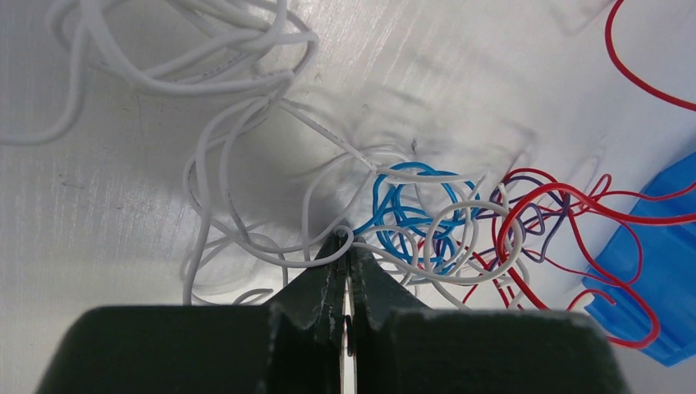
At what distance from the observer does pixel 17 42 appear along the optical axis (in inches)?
2.73

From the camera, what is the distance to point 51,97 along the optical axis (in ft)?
0.25

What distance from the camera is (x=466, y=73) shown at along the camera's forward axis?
0.411 ft

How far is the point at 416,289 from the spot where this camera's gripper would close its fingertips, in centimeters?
9.3

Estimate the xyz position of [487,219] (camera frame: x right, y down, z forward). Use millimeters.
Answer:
(78, 10, 202)

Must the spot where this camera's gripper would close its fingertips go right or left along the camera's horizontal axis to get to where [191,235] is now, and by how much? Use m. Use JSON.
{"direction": "left", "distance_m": 0.052}

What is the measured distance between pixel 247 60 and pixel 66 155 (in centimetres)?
5.1

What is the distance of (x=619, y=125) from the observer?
202 mm

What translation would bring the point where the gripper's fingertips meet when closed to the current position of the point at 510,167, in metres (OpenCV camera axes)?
(0.084, -0.037, 0.031)

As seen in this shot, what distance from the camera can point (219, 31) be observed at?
0.263ft

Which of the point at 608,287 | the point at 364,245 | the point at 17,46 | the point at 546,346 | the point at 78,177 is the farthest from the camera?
the point at 608,287

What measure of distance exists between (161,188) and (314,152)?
48 millimetres

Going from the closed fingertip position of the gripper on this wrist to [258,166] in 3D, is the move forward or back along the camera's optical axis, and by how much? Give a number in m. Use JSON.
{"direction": "back", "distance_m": 0.039}

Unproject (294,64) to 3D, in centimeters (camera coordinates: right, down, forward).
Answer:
(-1.6, -3.7, 9.3)

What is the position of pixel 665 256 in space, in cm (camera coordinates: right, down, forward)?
(28.3, 4.9, 30.9)

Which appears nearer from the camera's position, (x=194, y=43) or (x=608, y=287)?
(x=194, y=43)

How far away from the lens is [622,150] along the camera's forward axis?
0.23 m

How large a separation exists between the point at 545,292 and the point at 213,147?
41.4 cm

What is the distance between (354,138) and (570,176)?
169mm

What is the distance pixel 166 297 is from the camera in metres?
0.13

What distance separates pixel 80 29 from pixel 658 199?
1.238ft

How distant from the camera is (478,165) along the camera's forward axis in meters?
0.17

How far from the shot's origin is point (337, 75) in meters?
0.10

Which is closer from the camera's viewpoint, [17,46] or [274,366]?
[274,366]

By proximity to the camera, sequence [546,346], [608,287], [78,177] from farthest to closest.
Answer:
[608,287] → [78,177] → [546,346]

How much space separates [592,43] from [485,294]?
206 mm
